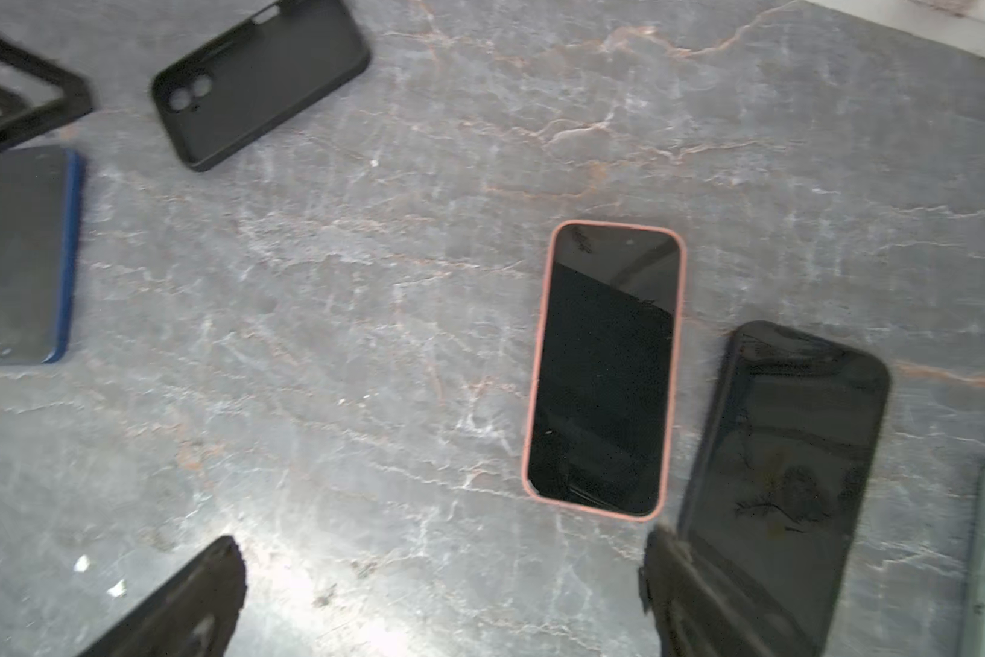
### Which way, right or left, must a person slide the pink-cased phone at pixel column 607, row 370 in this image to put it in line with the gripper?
left

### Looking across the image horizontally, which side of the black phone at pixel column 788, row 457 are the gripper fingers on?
left

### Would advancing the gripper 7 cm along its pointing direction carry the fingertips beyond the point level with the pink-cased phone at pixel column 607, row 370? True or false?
false

